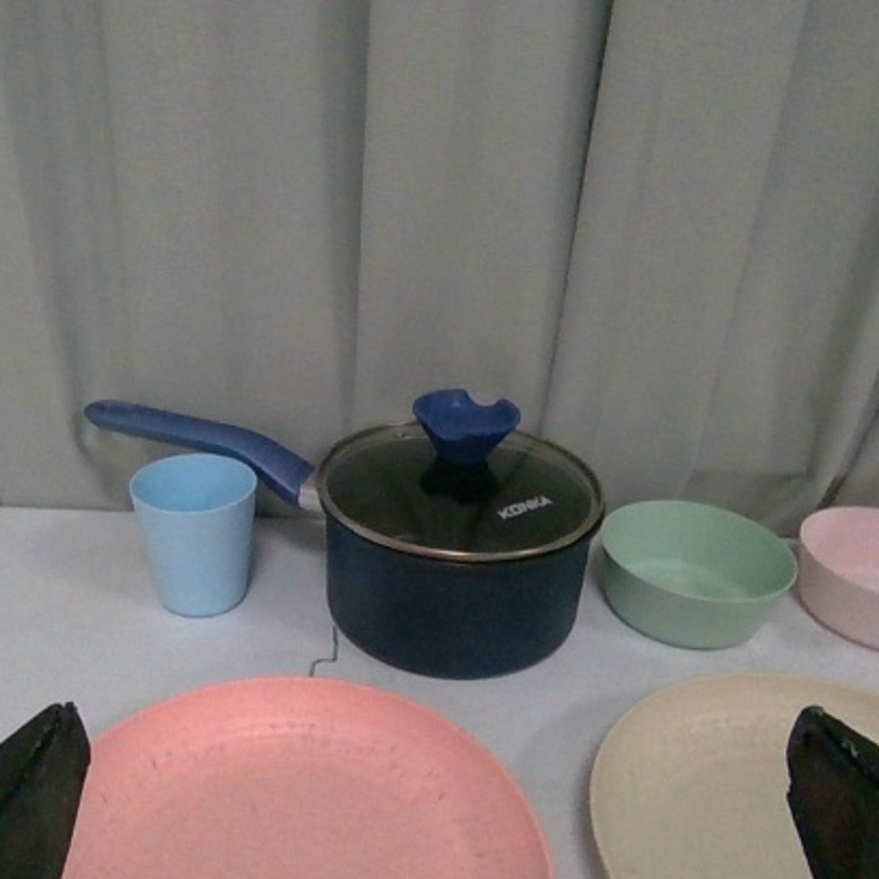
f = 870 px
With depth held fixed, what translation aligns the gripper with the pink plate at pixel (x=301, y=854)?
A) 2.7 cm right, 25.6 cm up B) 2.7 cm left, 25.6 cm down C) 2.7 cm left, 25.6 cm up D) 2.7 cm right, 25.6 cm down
B) 2.7 cm left, 25.6 cm down
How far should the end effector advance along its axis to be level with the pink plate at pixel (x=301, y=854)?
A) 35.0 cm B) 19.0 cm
B) 19.0 cm
